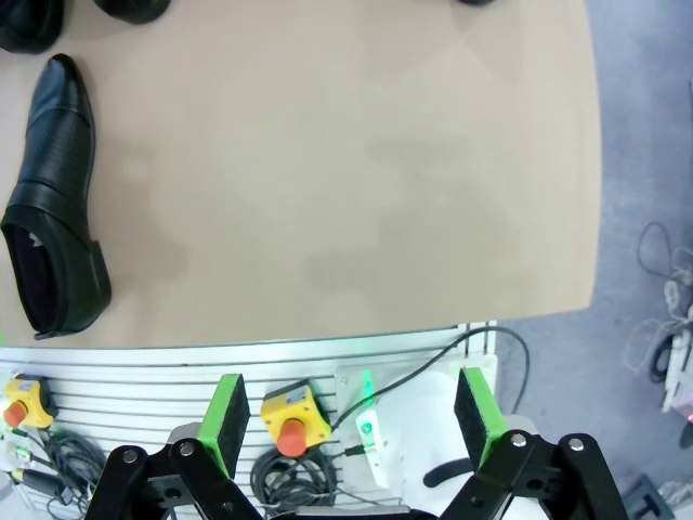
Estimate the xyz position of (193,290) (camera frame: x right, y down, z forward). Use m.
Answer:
(-0.148, 0.023, 0.363)

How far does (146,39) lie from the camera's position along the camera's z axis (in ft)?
0.977

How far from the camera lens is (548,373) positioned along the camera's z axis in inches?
57.33

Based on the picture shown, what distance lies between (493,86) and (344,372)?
40.9 centimetres

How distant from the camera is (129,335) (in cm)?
37.1

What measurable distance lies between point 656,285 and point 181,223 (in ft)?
6.269

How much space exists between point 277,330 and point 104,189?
226 millimetres

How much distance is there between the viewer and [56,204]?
0.859 feet

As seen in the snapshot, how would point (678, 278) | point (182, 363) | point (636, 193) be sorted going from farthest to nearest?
1. point (678, 278)
2. point (636, 193)
3. point (182, 363)

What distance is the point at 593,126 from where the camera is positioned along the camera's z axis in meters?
0.345

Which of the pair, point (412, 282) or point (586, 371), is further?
point (586, 371)

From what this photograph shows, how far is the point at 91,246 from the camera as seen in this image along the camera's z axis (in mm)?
318

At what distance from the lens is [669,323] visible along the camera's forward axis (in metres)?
1.467

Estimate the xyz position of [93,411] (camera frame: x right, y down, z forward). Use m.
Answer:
(-0.431, 0.245, 0.544)

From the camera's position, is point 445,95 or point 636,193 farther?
point 636,193

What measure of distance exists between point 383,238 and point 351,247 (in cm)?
3.1

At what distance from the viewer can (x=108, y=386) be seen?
0.535 meters

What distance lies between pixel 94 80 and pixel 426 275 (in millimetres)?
387

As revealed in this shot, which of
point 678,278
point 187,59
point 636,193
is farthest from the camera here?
point 678,278

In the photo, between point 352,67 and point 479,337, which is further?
point 479,337

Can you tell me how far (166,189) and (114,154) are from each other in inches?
2.68

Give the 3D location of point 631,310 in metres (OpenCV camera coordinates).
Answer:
(1.278, 0.191, 1.420)

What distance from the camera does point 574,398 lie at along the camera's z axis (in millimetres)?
1507
